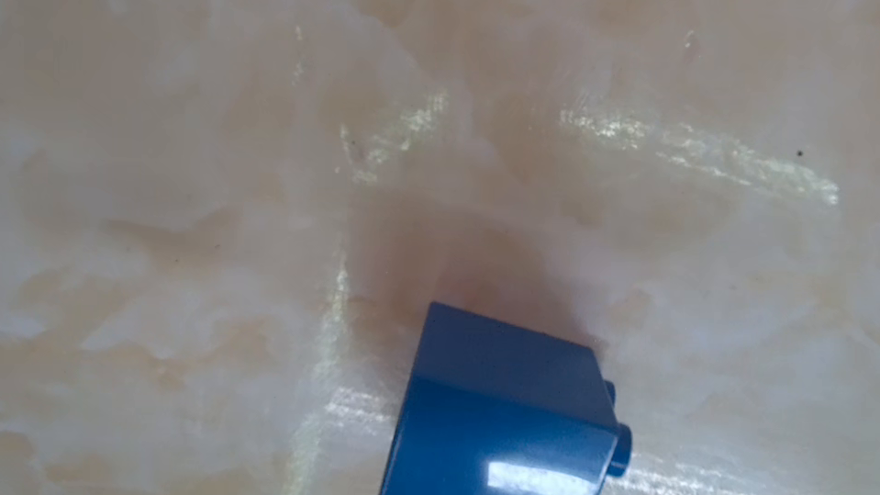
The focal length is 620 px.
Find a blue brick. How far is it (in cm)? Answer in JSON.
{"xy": [507, 448], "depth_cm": 10.9}
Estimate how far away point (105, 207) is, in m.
0.131
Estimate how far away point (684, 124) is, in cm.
13.0
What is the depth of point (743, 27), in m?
0.126
